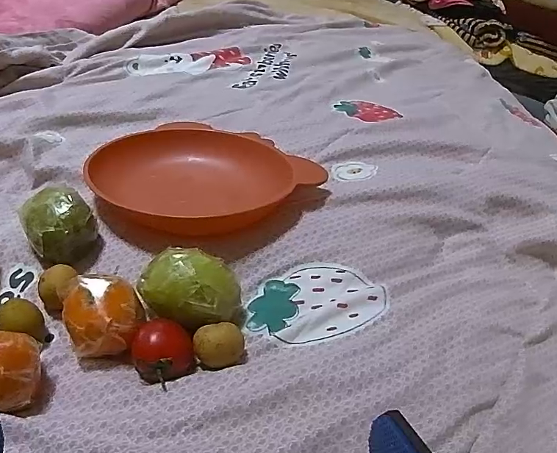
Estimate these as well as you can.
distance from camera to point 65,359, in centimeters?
19.9 centimeters.
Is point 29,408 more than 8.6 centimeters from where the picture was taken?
Yes.
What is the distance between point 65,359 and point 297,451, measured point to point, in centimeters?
12.4 centimeters.
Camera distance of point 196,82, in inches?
19.7 inches.
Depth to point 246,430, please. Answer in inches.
6.4 inches.
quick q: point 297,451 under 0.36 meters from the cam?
Yes.
